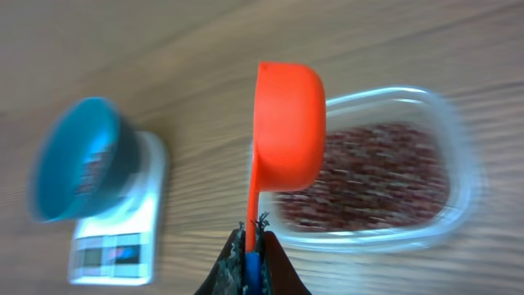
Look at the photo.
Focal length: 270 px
Prompt: If the white scale at pixel 111,256 is the reference, is the orange scoop at pixel 290,101 closer to the camera or farther away?
Response: Closer

Prompt: In reach or out of reach: with a 10cm straight-line reach from the fingertips, is the bowl at pixel 406,103 within reach?
Response: No

Prompt: Should the gripper move to the right or to the left in order to line up with the orange scoop at pixel 290,101?
Response: Right

Prompt: Would the white scale at pixel 111,256 have to shift to the right or to the left to be centred horizontally in the shot?
Response: Right

Prompt: which way does the white scale at pixel 111,256 move in the image to get to the orange scoop at pixel 290,101, up or down?
Response: Up

